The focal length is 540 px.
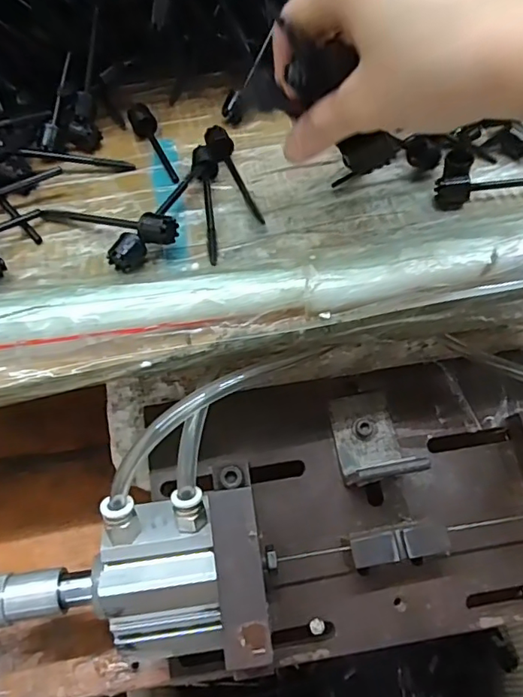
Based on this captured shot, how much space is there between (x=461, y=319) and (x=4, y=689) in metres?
0.309

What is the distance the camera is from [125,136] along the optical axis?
337 millimetres

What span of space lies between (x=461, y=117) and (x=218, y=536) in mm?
188

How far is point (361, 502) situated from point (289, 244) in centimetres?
14.9

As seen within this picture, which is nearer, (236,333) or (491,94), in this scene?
(491,94)

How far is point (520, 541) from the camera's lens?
296 mm

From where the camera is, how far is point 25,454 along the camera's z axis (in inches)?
14.52

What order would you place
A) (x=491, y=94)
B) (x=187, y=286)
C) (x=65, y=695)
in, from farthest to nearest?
(x=65, y=695) → (x=187, y=286) → (x=491, y=94)

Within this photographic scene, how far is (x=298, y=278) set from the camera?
0.798 feet

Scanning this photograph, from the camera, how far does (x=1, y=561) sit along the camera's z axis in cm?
32.7

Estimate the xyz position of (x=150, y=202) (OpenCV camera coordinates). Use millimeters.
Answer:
(-62, -82, 301)

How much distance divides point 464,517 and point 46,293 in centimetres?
24.6

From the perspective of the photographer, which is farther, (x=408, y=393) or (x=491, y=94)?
(x=408, y=393)

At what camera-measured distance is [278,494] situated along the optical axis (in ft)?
0.996

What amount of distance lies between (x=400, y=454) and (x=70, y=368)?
0.184 meters

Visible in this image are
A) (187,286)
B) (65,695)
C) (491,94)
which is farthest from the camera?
(65,695)

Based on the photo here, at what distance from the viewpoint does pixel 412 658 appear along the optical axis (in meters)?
0.440

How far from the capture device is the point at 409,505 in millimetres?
299

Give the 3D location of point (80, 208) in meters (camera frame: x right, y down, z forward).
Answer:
(-0.101, -0.079, 0.300)

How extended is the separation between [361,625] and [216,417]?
5.38 inches

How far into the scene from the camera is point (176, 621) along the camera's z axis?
24.5 cm

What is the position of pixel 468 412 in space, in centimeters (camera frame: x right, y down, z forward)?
(12.2, 3.8, 31.6)

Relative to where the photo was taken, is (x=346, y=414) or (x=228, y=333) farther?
(x=346, y=414)
